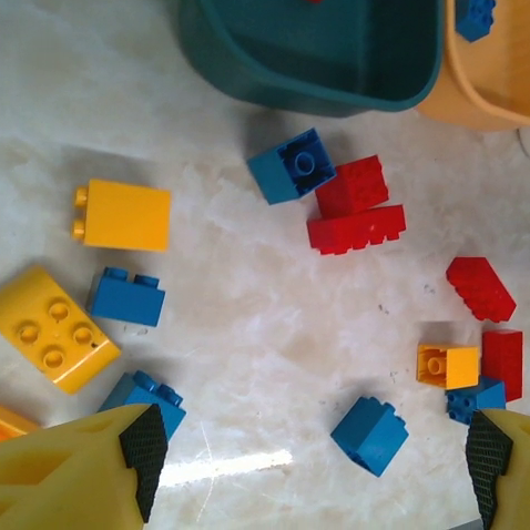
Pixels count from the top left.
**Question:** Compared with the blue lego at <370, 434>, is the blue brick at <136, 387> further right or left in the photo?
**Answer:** left

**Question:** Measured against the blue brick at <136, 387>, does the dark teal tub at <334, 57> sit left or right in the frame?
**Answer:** right

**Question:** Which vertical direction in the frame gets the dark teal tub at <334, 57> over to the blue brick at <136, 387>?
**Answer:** down

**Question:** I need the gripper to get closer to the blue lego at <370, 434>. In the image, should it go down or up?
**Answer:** down

